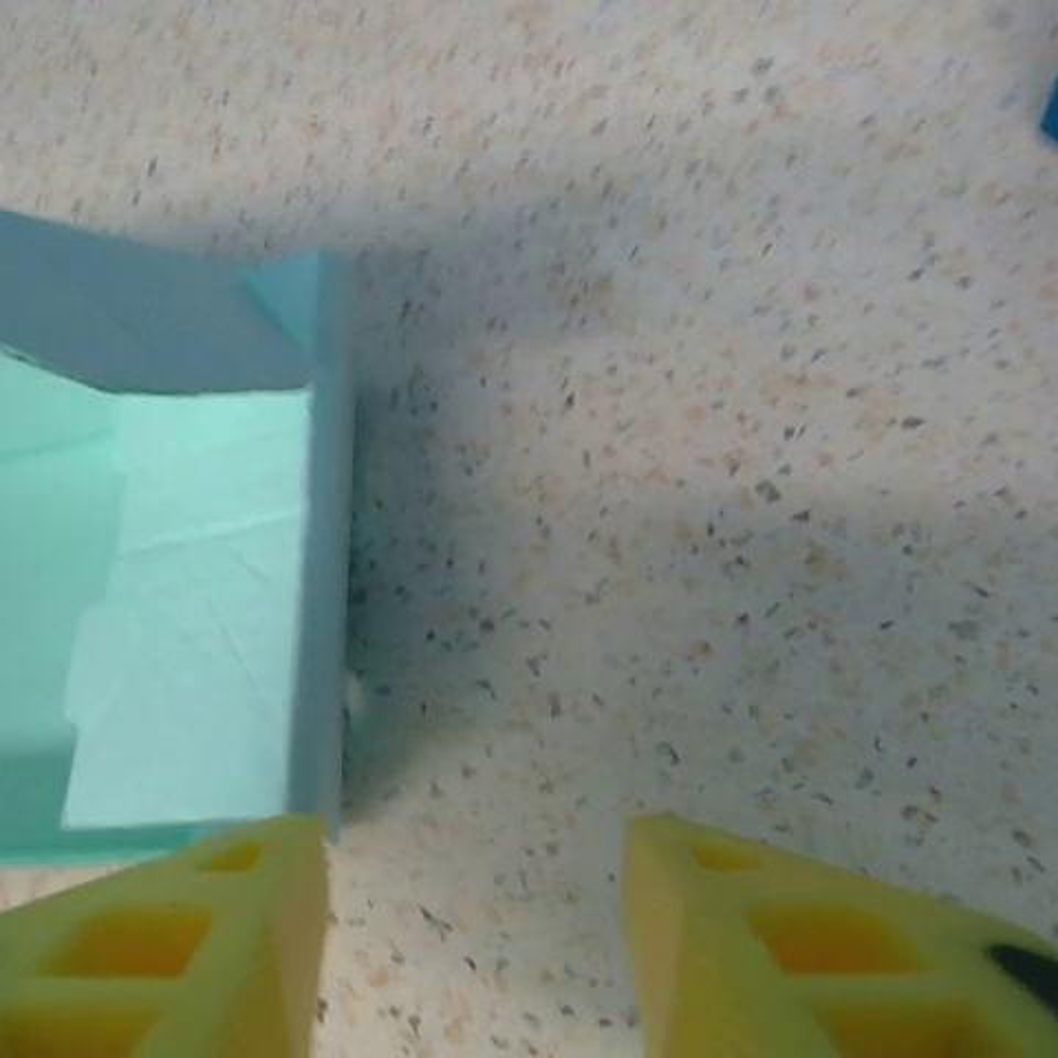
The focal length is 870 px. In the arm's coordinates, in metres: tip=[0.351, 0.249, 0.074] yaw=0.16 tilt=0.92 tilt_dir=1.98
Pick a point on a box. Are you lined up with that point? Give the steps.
Box: at (54, 450)
Going straight down, the gripper lands at: (583, 881)
Offset right in the picture: about -0.124 m
Offset up in the picture: about 0.100 m
Picture right, in the arm's axes = (cos(yaw), sin(yaw)) = (cos(0.16), sin(0.16)) = (0.987, 0.159)
Picture up, in the arm's axes = (-sin(yaw), cos(yaw)) = (-0.159, 0.987)
Move = offset right * picture right + offset up * picture up = -0.124 * (0.987, 0.159) + 0.100 * (-0.159, 0.987) = (-0.138, 0.079) m
Target = tip + move = (0.351, 0.249) + (-0.138, 0.079) = (0.213, 0.328) m
Distance to move = sqrt((-0.138)^2 + 0.079^2) = 0.159 m
Lined up (within 0.02 m)? 0.159 >= 0.02, so no
